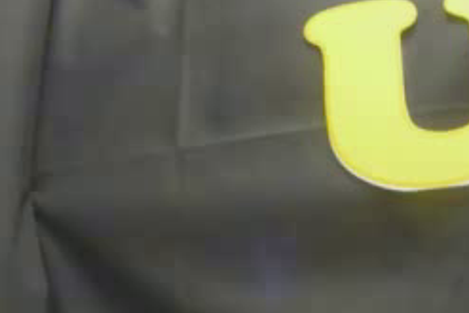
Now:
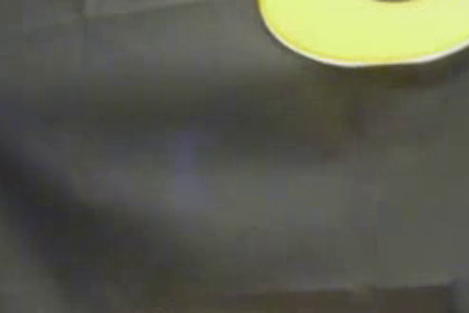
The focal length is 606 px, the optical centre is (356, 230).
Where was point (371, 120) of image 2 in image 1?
[431, 233]
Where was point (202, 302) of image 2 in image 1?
out of view
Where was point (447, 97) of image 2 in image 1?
out of view
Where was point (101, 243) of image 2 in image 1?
out of view
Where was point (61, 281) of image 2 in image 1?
out of view
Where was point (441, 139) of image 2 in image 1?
out of view
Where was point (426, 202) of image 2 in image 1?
out of view
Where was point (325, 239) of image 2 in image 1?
out of view
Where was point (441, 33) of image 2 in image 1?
out of view
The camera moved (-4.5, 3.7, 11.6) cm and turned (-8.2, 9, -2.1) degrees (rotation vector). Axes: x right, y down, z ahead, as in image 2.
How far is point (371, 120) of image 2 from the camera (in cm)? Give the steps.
Match in image 1: (431, 233)
Lens distortion: too large to triangulate
Depth by eye ≈ 74.2 cm
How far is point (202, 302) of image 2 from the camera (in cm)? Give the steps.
Match in image 1: out of view, so can't triangulate
Depth by eye ≈ 78.6 cm
